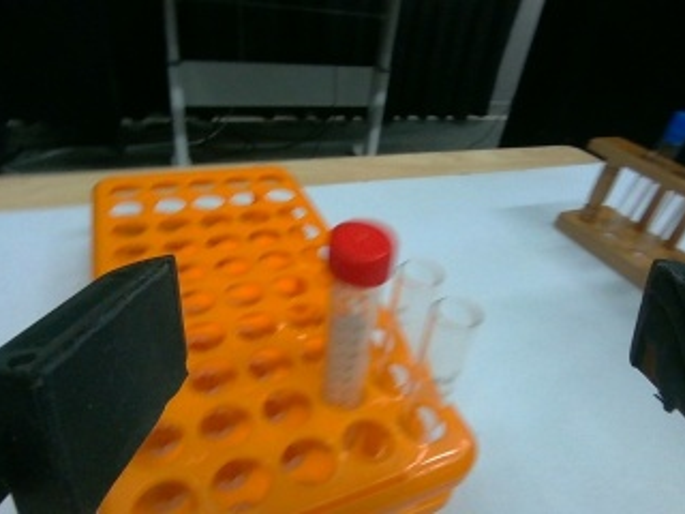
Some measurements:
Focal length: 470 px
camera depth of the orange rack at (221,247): 10.2 inches
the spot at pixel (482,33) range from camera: 91.0 inches
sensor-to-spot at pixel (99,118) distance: 59.1 inches
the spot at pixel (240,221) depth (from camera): 10.7 inches
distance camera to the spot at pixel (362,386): 6.8 inches
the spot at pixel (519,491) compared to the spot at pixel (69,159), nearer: The spot at pixel (519,491)
